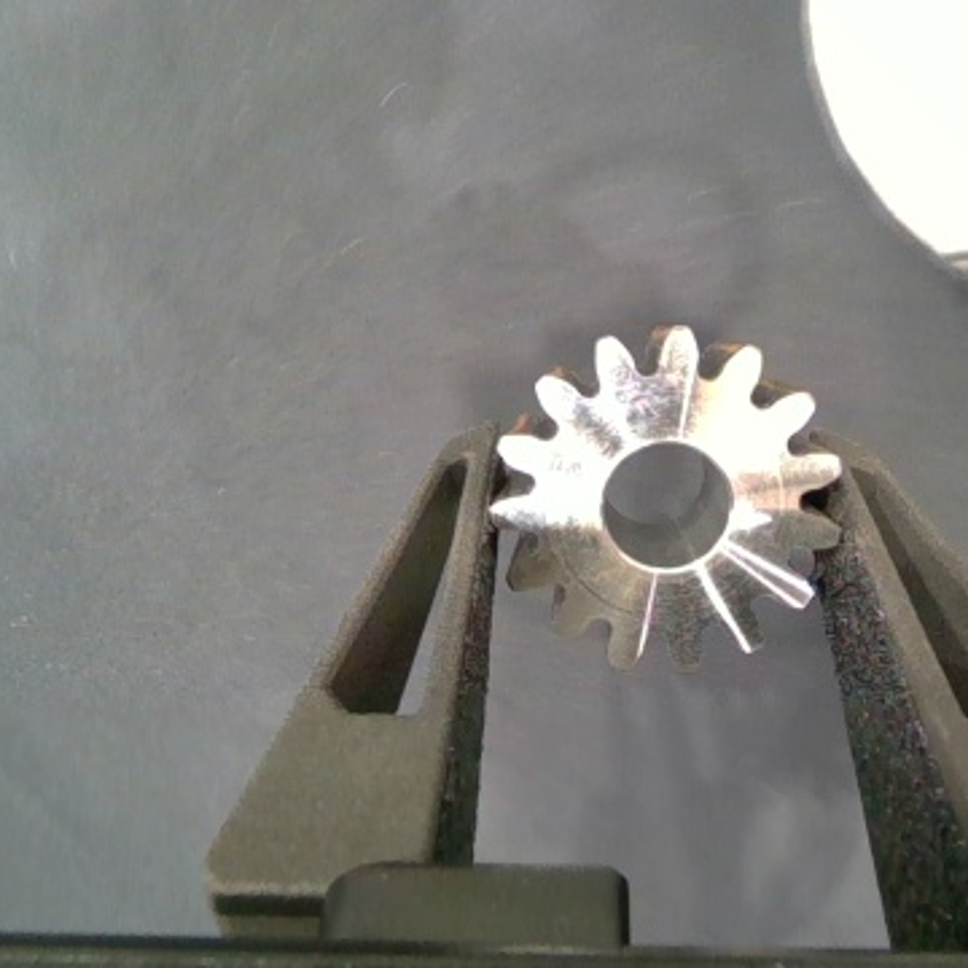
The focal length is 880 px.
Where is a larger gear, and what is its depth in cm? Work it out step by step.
Location: (665, 576)
Endpoints: (660, 332), (673, 657)
Apparent span = √((673 − 660)² + (657 − 332)²) = 325 px
Actual span ≈ 4.0 cm
Distance from the camera = focal length × actual span ÷ apparent span = 880 × 4.0 ÷ 325 = 10.8 cm
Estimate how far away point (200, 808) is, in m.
0.215
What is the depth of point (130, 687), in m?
0.211
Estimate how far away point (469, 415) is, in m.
0.204
